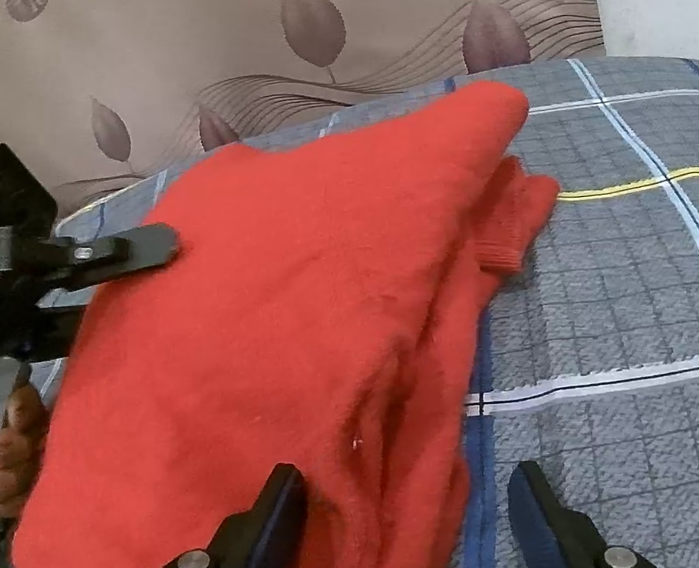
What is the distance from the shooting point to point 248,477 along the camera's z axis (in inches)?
4.58

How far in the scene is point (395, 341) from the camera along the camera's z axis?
0.120 m

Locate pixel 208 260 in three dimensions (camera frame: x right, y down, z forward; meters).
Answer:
(-0.054, -0.010, 0.166)

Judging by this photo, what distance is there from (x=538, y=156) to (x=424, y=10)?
0.595 feet

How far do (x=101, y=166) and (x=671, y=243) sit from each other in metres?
0.579

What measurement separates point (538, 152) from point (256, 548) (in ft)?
0.797

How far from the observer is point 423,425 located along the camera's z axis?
0.380 ft

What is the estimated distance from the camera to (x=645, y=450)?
99 mm

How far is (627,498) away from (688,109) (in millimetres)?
267

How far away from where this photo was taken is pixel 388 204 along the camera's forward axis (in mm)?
151

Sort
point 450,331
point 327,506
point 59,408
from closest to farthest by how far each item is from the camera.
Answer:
point 327,506
point 450,331
point 59,408

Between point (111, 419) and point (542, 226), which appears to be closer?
point (111, 419)

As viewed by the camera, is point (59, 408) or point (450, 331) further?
point (59, 408)

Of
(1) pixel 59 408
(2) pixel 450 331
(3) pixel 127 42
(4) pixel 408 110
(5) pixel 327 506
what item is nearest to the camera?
(5) pixel 327 506

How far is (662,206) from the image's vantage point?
16.7 cm

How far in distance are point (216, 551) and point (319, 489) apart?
3.3 cm

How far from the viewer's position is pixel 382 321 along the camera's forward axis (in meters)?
0.124

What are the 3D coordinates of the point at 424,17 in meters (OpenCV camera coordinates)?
(0.052, -0.225, 0.320)

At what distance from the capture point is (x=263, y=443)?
120 millimetres

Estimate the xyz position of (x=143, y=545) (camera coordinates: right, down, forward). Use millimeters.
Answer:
(-69, 79, 113)

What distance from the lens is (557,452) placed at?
0.111m

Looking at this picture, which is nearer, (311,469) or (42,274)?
(311,469)

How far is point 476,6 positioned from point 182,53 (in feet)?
0.877
